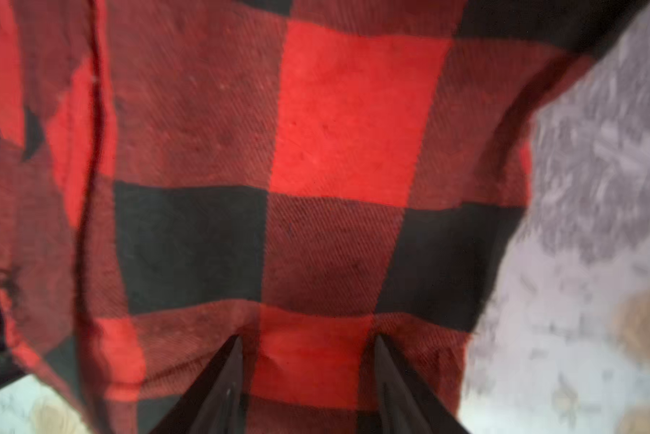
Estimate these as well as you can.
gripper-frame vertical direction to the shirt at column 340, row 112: up
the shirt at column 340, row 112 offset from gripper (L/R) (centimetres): 1.2 right
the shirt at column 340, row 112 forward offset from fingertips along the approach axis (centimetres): 2.2
